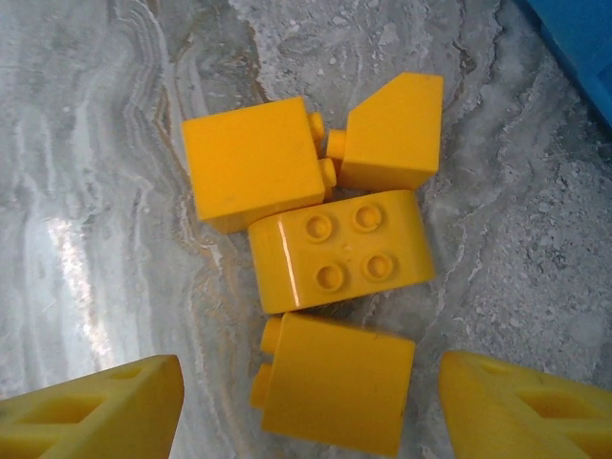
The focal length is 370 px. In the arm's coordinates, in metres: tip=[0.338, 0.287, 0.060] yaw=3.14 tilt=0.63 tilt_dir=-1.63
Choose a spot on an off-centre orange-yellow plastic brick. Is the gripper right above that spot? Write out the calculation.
Off-centre orange-yellow plastic brick: at (332, 387)
Spot straight below the gripper: (309, 364)
Error right in the image ≈ 0.007 m
Error up in the image ≈ -0.006 m
Image right, in the arm's axes = (cos(yaw), sin(yaw)) = (cos(3.14), sin(3.14)) = (-1.000, 0.002)
Image up, in the arm's axes = (-sin(yaw), cos(yaw)) = (-0.002, -1.000)
Move = error right × image right + error up × image up = 0.007 × (-1.000, 0.002) + (-0.006) × (-0.002, -1.000) = (-0.007, 0.006) m
New position = tip + move = (0.338, 0.287) + (-0.007, 0.006) = (0.331, 0.293) m
Length of the move = √((-0.007)² + 0.006²) = 0.009 m
Lined up (within 0.02 m)? 0.009 < 0.02, so yes
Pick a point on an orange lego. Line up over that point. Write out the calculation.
Orange lego: at (345, 249)
Spot straight below the gripper: (309, 364)
Error right in the image ≈ 0.013 m
Error up in the image ≈ 0.034 m
Image right, in the arm's axes = (cos(yaw), sin(yaw)) = (cos(3.14), sin(3.14)) = (-1.000, 0.002)
Image up, in the arm's axes = (-sin(yaw), cos(yaw)) = (-0.002, -1.000)
Move = error right × image right + error up × image up = 0.013 × (-1.000, 0.002) + 0.034 × (-0.002, -1.000) = (-0.013, -0.034) m
New position = tip + move = (0.338, 0.287) + (-0.013, -0.034) = (0.325, 0.253) m
Length of the move = √((-0.013)² + (-0.034)²) = 0.036 m
Lined up to begin with (within 0.02 m)? 0.036 ≥ 0.02, so no
